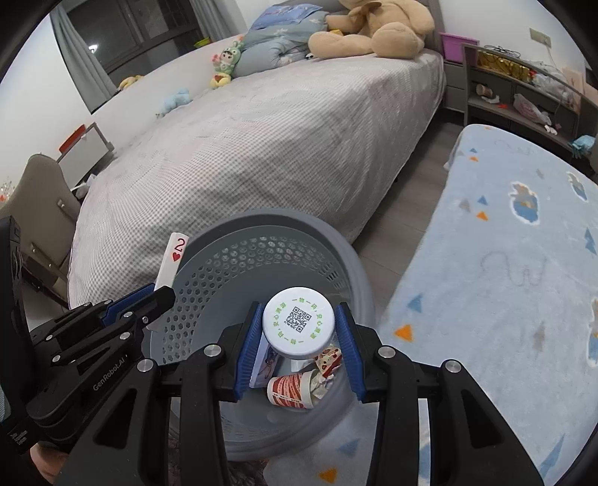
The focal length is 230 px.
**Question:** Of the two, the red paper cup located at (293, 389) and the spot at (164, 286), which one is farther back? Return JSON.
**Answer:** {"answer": "red paper cup located at (293, 389)"}

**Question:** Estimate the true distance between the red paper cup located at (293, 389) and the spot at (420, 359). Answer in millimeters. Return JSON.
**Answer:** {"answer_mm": 230}

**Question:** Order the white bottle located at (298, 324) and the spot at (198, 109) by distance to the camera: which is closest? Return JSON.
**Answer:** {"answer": "white bottle located at (298, 324)"}

